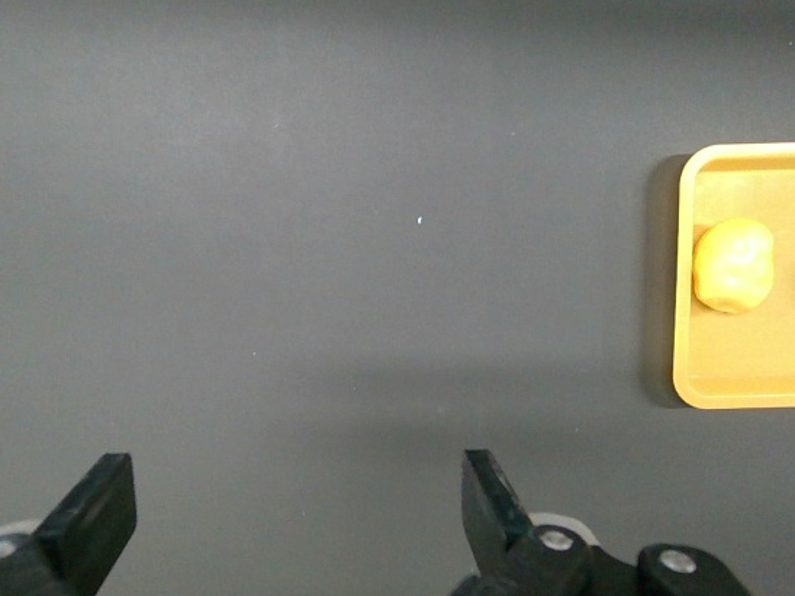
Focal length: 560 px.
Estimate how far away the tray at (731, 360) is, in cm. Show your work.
Real size ~ 26.0 cm
Edges: (734, 145), (734, 406)
Size in the image = 406 - 145 = 261 px
Depth = focal length * real size / size in the image = 560 * 26.0 / 261 = 55.8 cm
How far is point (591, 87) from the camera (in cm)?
56.0
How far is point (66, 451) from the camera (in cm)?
59.9
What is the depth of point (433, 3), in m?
0.552
